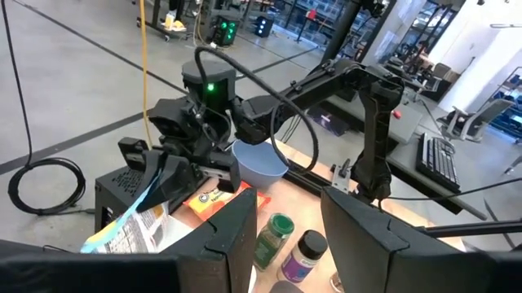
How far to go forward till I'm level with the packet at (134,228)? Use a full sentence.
Projected onto the approach axis, the distance from the fingertips to the packet at (134,228) comes to 154 millimetres.
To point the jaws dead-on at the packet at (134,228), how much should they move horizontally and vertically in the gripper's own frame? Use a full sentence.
Before approaching the packet at (134,228), the arm must first move 158 millimetres left and 132 millimetres down.
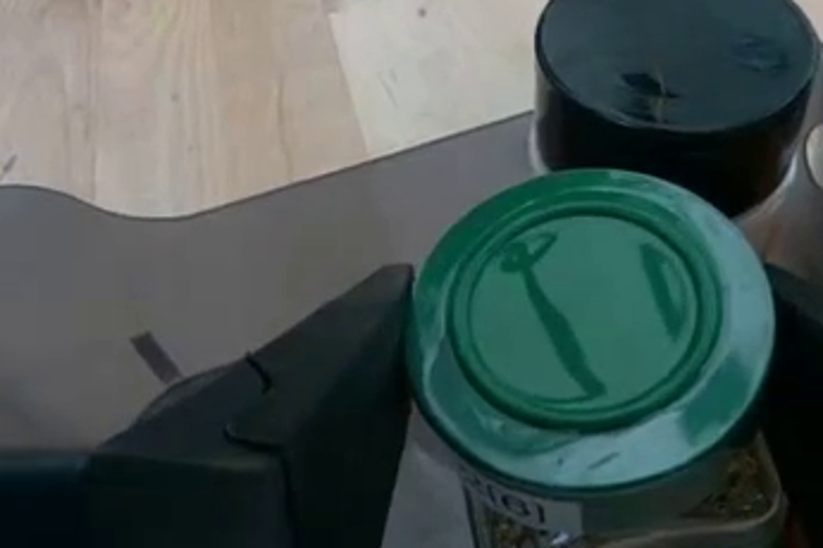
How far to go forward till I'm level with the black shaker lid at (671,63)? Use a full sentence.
Projected onto the approach axis, the distance from the fingertips to the black shaker lid at (671,63) comes to 20 millimetres.
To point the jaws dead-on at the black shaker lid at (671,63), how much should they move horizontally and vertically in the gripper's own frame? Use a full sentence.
Before approaching the black shaker lid at (671,63), the arm must first move 16 millimetres right and 29 millimetres up.
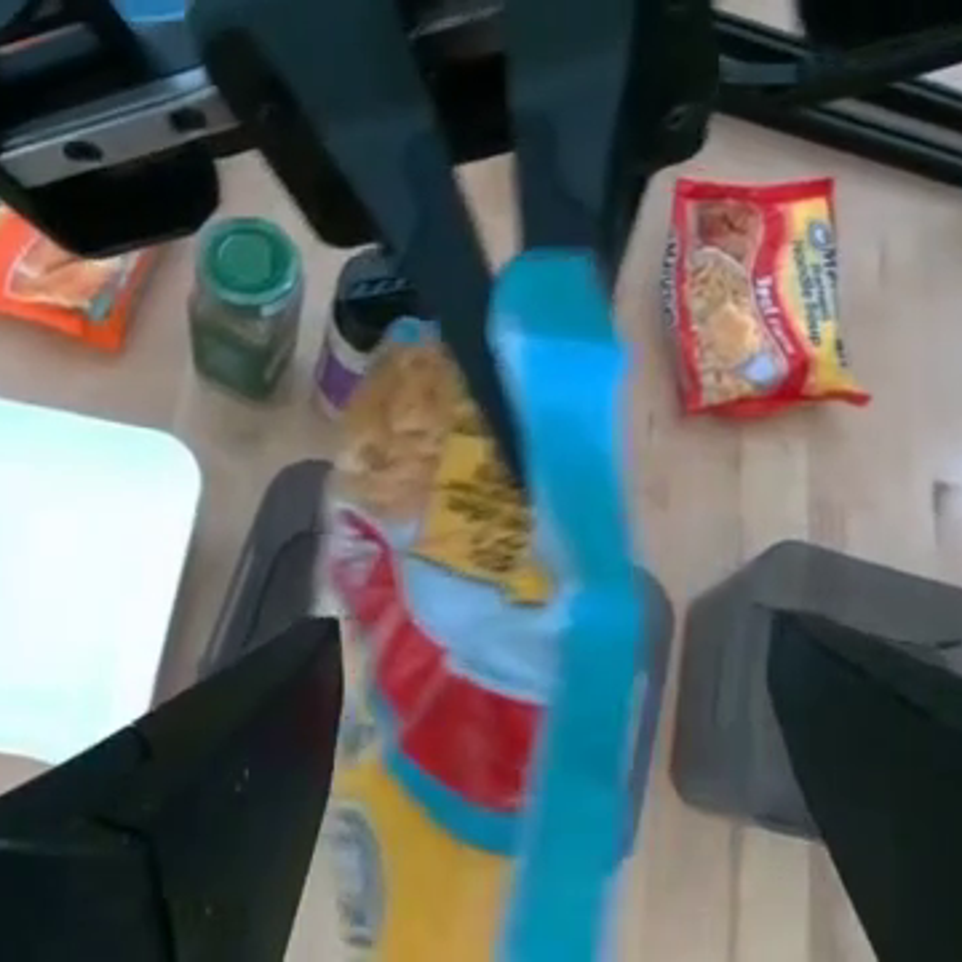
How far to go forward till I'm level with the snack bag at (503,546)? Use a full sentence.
Projected onto the approach axis, the distance from the fingertips to the snack bag at (503,546) comes to 15 millimetres.
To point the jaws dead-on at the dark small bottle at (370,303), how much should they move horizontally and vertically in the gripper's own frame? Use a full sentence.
Before approaching the dark small bottle at (370,303), the arm must first move 54 millimetres left and 3 millimetres up.
